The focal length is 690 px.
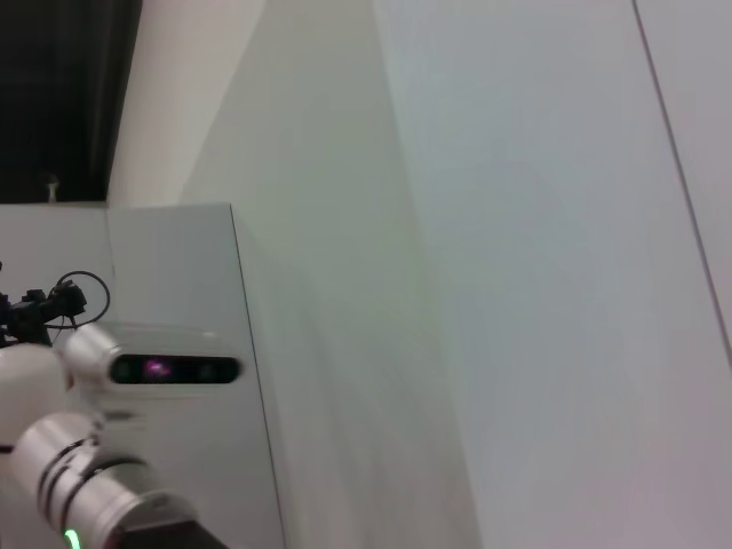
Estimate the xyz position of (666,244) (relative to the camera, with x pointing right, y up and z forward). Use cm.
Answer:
(23.2, 2.5, 55.3)

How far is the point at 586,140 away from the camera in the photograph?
2.018 ft

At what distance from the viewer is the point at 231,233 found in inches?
68.36

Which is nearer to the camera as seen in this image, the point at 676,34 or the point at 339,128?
the point at 676,34

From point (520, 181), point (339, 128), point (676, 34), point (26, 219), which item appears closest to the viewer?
point (676, 34)

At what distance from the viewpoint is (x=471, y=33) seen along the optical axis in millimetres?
745

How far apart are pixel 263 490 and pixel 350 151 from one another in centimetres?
94.9

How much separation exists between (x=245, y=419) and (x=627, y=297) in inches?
50.52

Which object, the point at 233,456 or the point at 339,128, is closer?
the point at 339,128

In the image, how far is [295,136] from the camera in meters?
1.36

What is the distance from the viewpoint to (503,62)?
701mm

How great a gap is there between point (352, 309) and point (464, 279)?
414 millimetres

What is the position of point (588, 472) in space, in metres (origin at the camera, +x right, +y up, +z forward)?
(0.200, -0.184, 0.650)

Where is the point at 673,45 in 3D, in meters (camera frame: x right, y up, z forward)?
(0.221, 0.171, 0.516)

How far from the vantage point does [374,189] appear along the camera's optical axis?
1.08m

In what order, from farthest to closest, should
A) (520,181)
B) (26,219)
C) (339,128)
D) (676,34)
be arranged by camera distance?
(26,219) > (339,128) > (520,181) > (676,34)

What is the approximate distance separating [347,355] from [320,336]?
12.0cm

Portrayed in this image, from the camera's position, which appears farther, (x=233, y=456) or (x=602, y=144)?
(x=233, y=456)

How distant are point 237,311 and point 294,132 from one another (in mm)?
527

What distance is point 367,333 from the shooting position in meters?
1.16

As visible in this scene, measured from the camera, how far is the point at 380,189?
1068 mm

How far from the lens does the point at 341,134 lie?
1.17 metres

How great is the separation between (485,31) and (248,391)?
4.009ft
